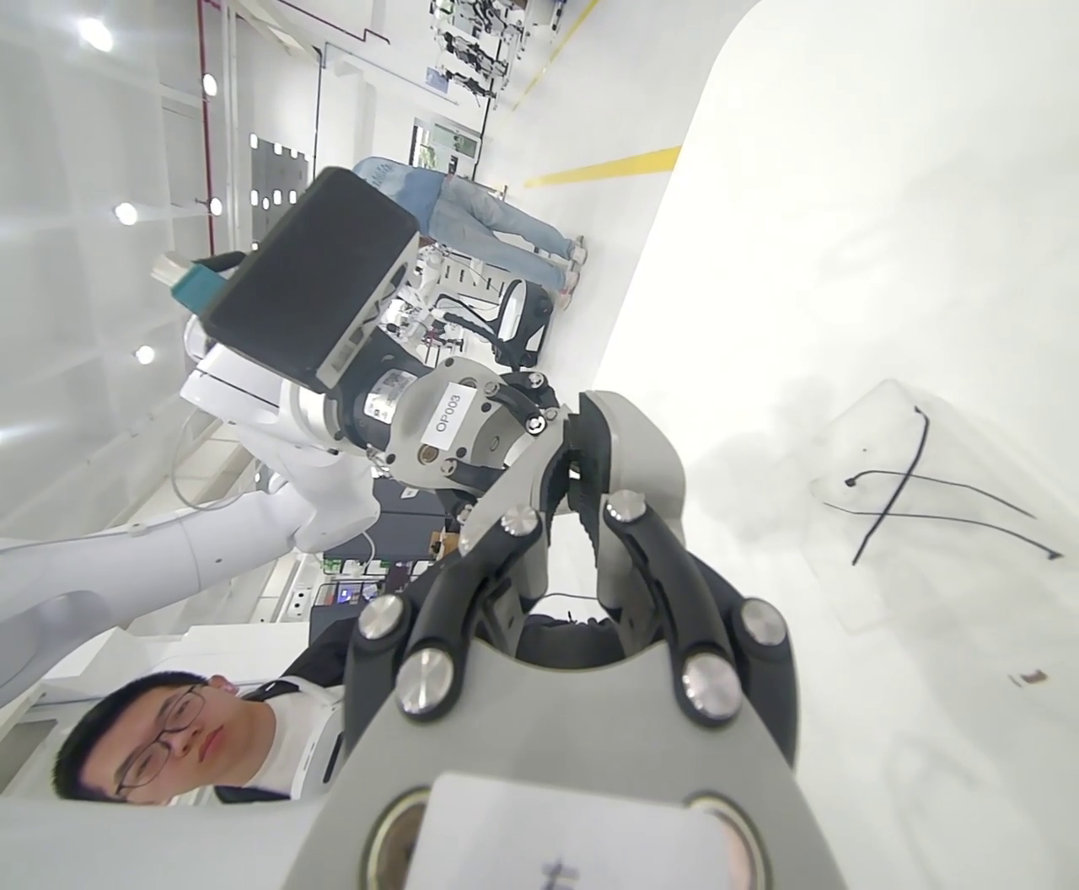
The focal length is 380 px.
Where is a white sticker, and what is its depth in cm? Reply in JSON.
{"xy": [448, 418], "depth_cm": 18.8}
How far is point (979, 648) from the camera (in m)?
0.165
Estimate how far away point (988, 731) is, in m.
0.158
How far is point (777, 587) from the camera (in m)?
0.250
